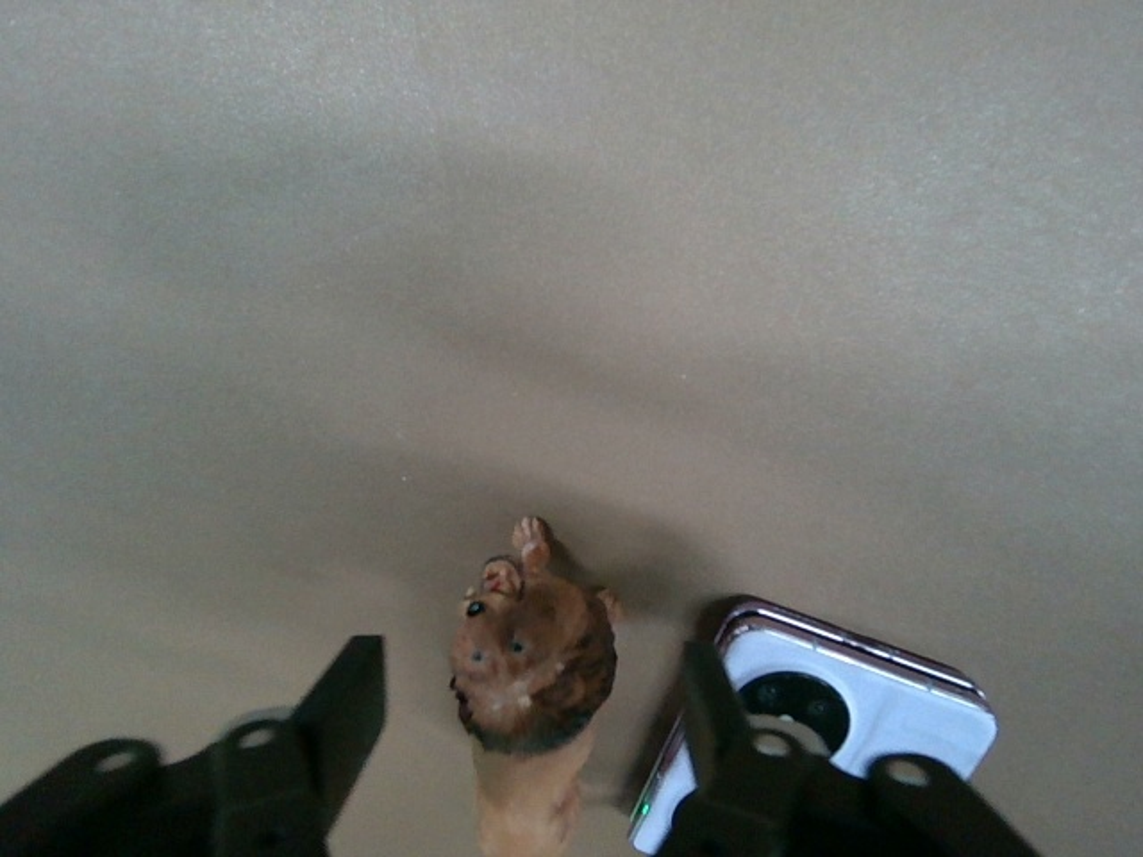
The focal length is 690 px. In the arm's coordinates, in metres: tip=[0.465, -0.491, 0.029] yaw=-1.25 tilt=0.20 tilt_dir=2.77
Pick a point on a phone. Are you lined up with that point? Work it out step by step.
Phone: pixel (840, 713)
Where the gripper would land: (533, 697)
Gap right in the picture ~ 0.074 m
Gap up in the picture ~ -0.009 m
Picture right, in the arm's axes = (cos(yaw), sin(yaw)) = (cos(-1.25), sin(-1.25)) = (0.315, -0.949)
Picture up, in the arm's axes = (-sin(yaw), cos(yaw)) = (0.949, 0.315)
Move = gap right * picture right + gap up * picture up = 0.074 * (0.315, -0.949) + (-0.009) * (0.949, 0.315) = (0.015, -0.073) m
New position = tip + move = (0.465, -0.491) + (0.015, -0.073) = (0.480, -0.564) m
Length of the move = sqrt(0.015**2 + (-0.073)**2) = 0.075 m
Lined up (within 0.02 m)? 0.075 >= 0.02, so no
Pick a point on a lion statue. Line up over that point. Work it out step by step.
Lion statue: pixel (529, 663)
Where the gripper would land: (533, 697)
Gap right in the picture ~ 0.006 m
Gap up in the picture ~ 0.031 m
Picture right, in the arm's axes = (cos(yaw), sin(yaw)) = (cos(-1.25), sin(-1.25)) = (0.315, -0.949)
Picture up, in the arm's axes = (-sin(yaw), cos(yaw)) = (0.949, 0.315)
Move = gap right * picture right + gap up * picture up = 0.006 * (0.315, -0.949) + 0.031 * (0.949, 0.315) = (0.031, 0.004) m
New position = tip + move = (0.465, -0.491) + (0.031, 0.004) = (0.496, -0.487) m
Length of the move = sqrt(0.031**2 + 0.004**2) = 0.031 m
Already lined up (within 0.02 m)? 0.031 >= 0.02, so no
